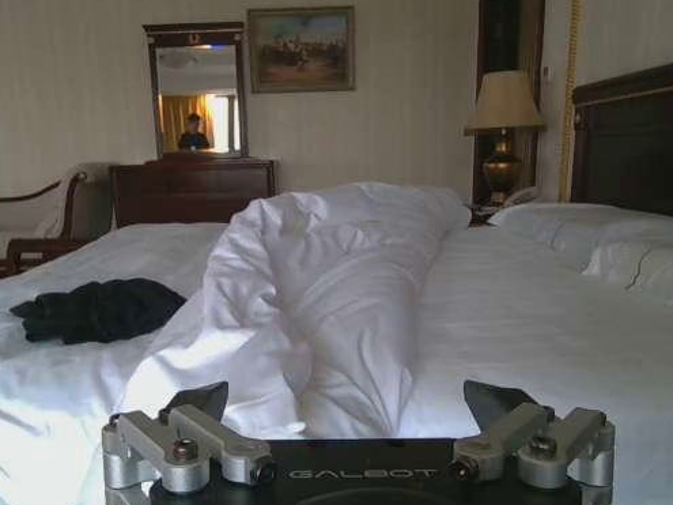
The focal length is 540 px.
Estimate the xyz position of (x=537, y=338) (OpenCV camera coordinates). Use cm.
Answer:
(37.6, 16.1, 101.0)

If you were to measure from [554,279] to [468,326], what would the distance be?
0.498 m

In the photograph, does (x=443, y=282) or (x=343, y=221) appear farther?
(x=443, y=282)

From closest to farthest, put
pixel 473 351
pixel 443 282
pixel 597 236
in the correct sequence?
pixel 473 351, pixel 443 282, pixel 597 236

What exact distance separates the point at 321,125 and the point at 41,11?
2.219 metres

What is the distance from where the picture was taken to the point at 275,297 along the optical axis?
73.6cm

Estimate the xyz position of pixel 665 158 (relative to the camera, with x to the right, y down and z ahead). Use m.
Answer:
(1.158, -0.330, 1.929)

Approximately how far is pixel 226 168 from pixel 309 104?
86.3 cm

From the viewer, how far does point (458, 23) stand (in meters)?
4.048

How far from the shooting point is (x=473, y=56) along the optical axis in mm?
4092

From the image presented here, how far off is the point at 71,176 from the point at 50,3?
144.7cm

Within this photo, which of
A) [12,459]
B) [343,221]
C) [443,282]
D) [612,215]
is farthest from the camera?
[612,215]

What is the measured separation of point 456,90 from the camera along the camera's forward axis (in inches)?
162.57

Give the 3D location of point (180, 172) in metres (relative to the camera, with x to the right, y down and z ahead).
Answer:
(-1.091, -0.558, 3.715)

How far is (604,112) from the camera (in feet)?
7.548

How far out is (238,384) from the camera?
1.740 feet

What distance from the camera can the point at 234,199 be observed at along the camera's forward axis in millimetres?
3760

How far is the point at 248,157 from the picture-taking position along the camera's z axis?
4133 mm

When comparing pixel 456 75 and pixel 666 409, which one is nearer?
pixel 666 409

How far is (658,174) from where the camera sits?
1.966 meters

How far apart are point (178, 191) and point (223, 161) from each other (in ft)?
1.246

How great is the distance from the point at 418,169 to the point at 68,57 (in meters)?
2.768

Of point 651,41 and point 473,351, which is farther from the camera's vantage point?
point 651,41
